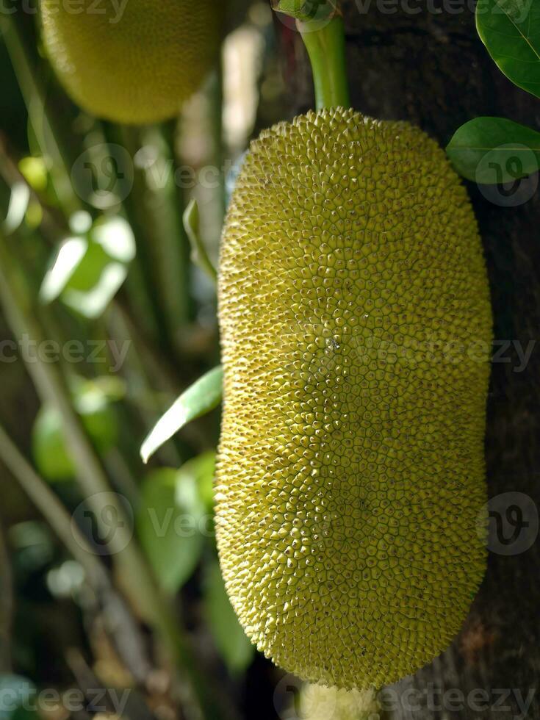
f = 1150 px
will need to grip the green leaf @ <172, 524>, how wide is it
Measure in mm. Number only.
Answer:
59
Which one's nearer, the green leaf @ <172, 524> or the jackfruit @ <352, 399>?
Answer:
jackfruit
To pick up the jackfruit @ <352, 399>, how wide is it across in mm? Number only.
Answer:
160
What's the overall length of the green leaf @ <172, 524> in mm? Number only.
Answer:
109
how long the jackfruit @ <352, 399> in real life
Measure in mm. Number only.
Answer:
352
